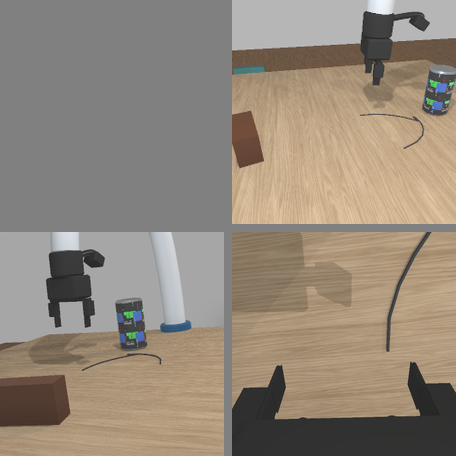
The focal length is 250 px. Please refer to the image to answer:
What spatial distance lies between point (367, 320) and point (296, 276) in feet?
0.250

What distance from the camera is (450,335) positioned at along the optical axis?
0.794ft

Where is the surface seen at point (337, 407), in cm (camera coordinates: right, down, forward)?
(-0.8, 7.5, 29.5)

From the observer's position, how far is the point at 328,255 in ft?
0.674

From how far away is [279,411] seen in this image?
0.301 m

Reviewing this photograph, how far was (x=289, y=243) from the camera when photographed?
0.201m

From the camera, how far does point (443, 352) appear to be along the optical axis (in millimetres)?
253

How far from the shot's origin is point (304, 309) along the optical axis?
0.231 m

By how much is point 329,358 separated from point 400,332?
0.253 feet

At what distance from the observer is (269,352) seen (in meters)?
0.257

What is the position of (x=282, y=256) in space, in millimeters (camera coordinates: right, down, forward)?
(-52, -73, 206)

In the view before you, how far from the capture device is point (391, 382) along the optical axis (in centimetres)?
27.4

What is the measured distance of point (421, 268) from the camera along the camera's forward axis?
209mm

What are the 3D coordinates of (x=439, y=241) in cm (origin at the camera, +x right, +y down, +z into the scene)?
(7.6, -8.2, 19.8)
